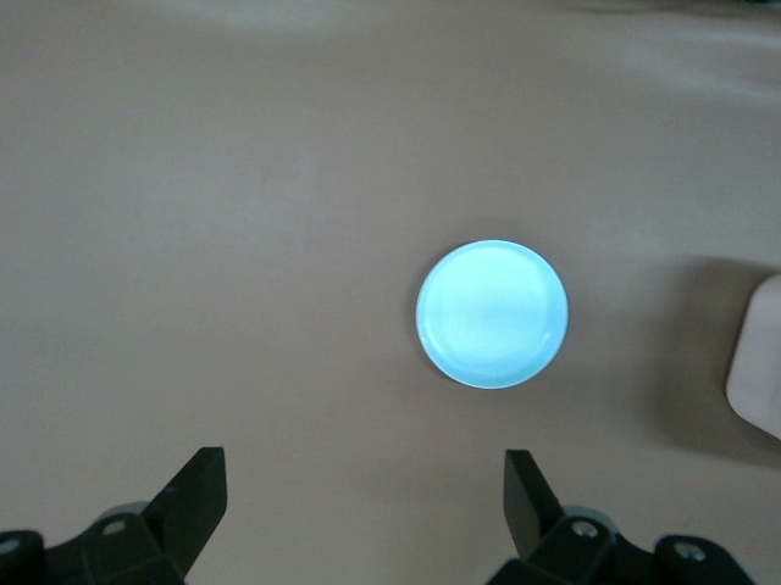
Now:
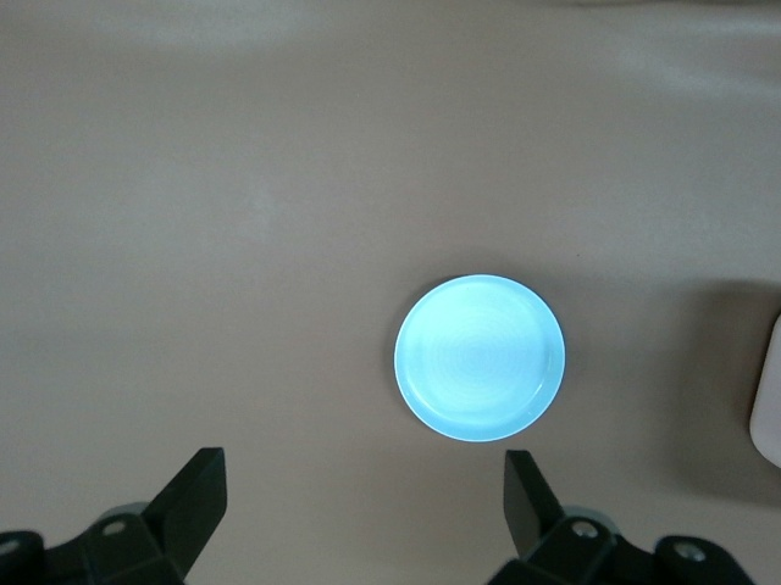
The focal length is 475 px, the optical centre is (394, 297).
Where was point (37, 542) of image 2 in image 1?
on the gripper
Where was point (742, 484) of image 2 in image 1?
[718, 441]
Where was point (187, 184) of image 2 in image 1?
[242, 150]
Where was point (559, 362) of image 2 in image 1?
[561, 323]
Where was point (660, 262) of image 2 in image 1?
[654, 239]
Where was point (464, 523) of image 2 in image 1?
[470, 465]
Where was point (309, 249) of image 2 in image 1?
[346, 212]
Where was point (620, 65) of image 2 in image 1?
[625, 64]
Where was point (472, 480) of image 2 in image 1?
[479, 426]
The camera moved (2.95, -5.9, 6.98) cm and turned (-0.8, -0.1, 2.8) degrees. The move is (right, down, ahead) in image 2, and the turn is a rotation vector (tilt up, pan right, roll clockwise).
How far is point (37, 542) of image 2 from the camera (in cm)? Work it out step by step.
In image 1: it moves with the camera, so can't triangulate
Depth by eye ≈ 9.9 cm
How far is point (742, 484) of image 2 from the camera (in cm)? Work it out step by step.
In image 1: (718, 441)
Lens distortion: small
Without the rotation = (718, 441) rotated by (0.8, 0.1, -2.8) degrees = (724, 418)
Parallax in y = 418 − 484 = -66 px
Pixels from centre = 418 − 297 = 121 px
Depth = (focal length × move down − pixels from centre × move ahead) ÷ parallax = (475 × (-5.9) − 121 × 6.98) ÷ (-66) = (-2802.5 − 844.58) ÷ (-66) = -3647.08 ÷ (-66) = 55.3 cm
